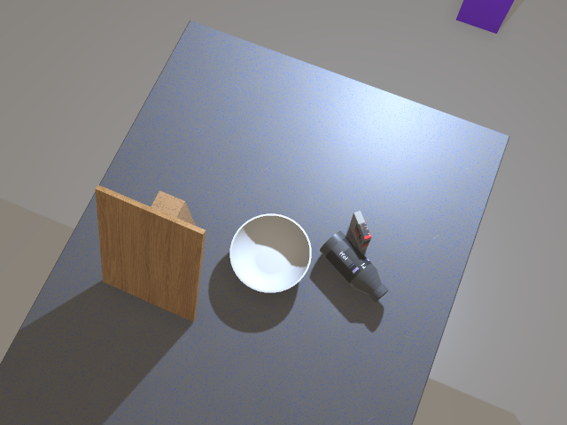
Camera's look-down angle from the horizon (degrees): 71 degrees
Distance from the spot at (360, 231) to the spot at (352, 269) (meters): 0.064 meters
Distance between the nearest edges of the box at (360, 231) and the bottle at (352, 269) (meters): 0.007 meters
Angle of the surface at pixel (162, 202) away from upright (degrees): 90 degrees
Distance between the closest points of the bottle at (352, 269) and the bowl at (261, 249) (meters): 0.018 meters
